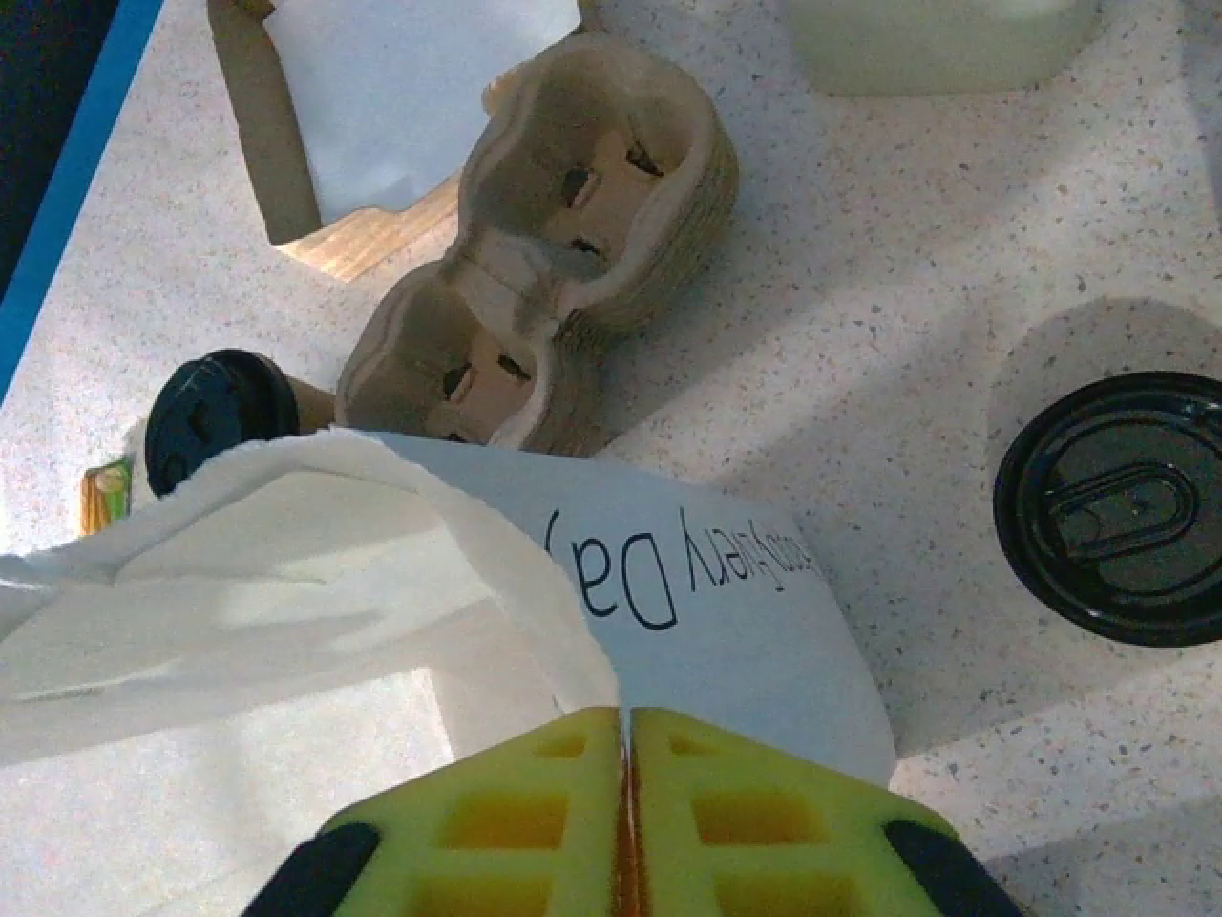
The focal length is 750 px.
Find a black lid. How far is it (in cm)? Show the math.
Location: (1110, 482)
Edges: (1107, 381), (1107, 637)
Size in pixels = 637 − 381 = 256 px
Actual size ≈ 8.6 cm
Distance from the camera = focal length × actual size / size in pixels = 750 × 8.6 / 256 = 25.2 cm
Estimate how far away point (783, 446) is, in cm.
33.7
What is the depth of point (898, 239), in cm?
32.6
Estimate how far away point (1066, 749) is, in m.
0.279
